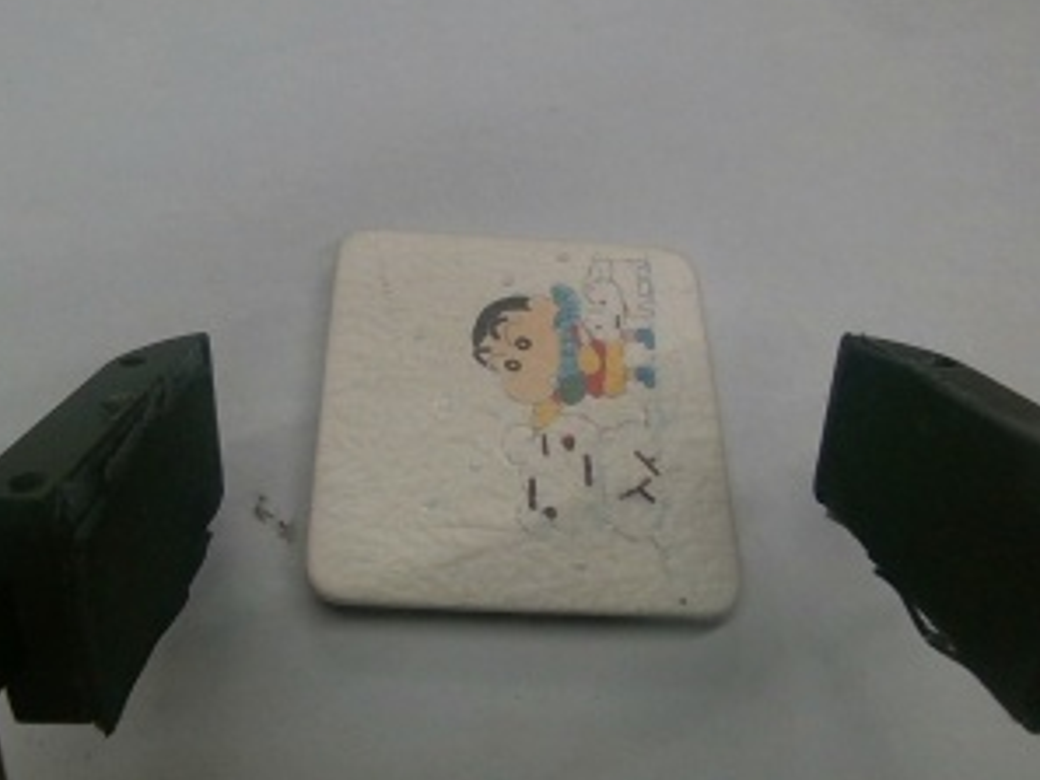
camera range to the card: 10 centimetres.
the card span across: 6 centimetres.
